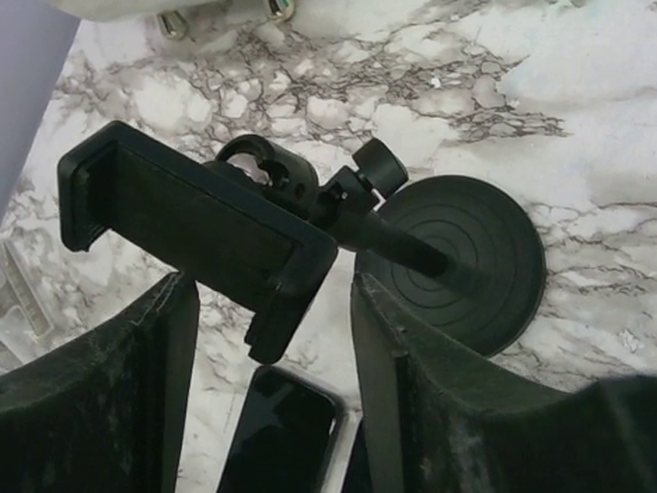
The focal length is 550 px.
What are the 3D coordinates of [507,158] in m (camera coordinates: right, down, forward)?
(0.106, -0.052, 0.331)

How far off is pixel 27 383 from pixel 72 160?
7.3 centimetres

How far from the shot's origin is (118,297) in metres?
0.475

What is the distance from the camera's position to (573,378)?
29.2cm

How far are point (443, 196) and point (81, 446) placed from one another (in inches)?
11.22

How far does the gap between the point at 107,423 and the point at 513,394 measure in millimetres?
55

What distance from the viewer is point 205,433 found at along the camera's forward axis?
0.399 m

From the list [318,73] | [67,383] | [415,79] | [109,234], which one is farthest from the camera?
[109,234]

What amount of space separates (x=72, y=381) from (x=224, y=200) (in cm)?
7.0

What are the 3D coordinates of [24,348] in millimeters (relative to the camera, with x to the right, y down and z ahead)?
(-294, 98, 516)

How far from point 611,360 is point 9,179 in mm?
658

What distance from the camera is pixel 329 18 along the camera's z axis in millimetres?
421

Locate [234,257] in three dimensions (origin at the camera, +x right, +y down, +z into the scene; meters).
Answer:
(-0.025, 0.003, 0.146)

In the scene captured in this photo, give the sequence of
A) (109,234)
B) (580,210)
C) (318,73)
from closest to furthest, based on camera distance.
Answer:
(580,210), (318,73), (109,234)

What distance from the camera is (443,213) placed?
326mm

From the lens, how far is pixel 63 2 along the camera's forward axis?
40.8 cm

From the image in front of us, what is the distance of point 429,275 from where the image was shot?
313 millimetres

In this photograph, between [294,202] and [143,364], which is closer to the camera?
[143,364]

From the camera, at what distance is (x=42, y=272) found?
0.540 meters

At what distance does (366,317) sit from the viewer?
0.118 meters

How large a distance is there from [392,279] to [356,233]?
12.0 cm

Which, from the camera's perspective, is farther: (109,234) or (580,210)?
(109,234)
